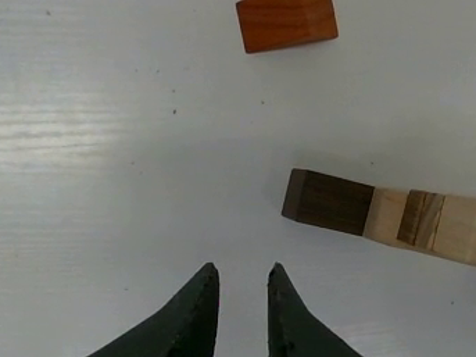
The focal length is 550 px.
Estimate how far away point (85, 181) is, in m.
0.302
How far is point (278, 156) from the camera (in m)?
0.327
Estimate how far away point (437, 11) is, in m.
0.343
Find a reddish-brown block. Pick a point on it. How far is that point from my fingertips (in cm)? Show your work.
Where the fingertips would meet: pixel (240, 271), depth ≈ 14.9 cm
Reddish-brown block: pixel (294, 14), depth ≈ 29.6 cm
Ahead = object depth - fingertip depth = 29.6 - 14.9 = 14.7 cm
Right of the fingertips ≈ 2.4 cm
Down from the fingertips ≈ -12.3 cm
Total distance = √(ahead² + right² + down²) = √(14.7² + 2.4² + (-12.3)²) = 19.3 cm
